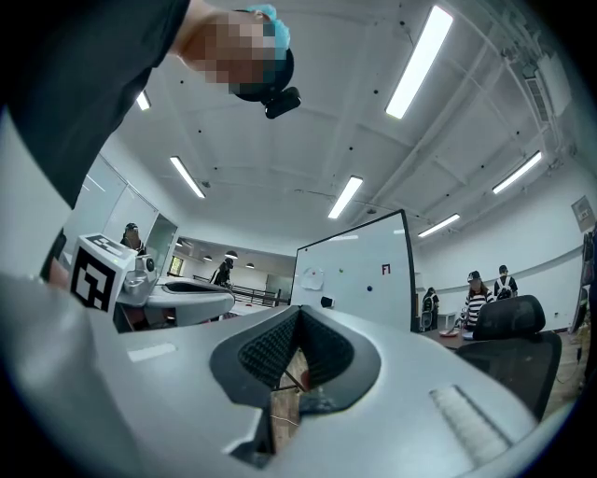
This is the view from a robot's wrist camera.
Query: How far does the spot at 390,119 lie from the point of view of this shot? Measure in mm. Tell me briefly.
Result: In this image, the depth of the spot at 390,119 is roughly 1626 millimetres.
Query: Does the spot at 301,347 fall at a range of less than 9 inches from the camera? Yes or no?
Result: yes
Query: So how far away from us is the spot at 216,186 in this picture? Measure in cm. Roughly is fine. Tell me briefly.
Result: The spot at 216,186 lies at roughly 367 centimetres from the camera.
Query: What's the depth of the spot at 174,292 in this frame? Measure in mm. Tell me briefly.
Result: From the lens, the spot at 174,292 is about 127 millimetres away.
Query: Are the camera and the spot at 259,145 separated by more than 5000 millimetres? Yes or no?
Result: no
